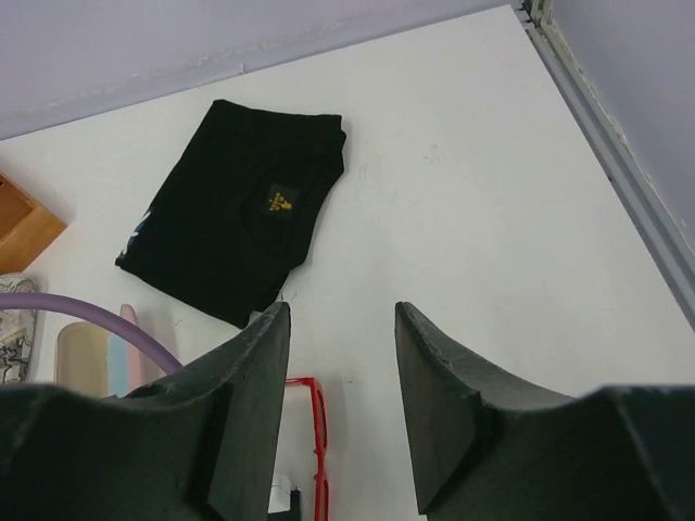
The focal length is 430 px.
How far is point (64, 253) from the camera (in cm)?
55.3
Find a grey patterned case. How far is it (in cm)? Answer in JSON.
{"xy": [17, 322], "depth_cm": 48.2}
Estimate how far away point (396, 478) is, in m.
0.369
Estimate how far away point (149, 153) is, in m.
0.610
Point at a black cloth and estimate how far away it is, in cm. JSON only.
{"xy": [220, 238], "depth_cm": 49.3}
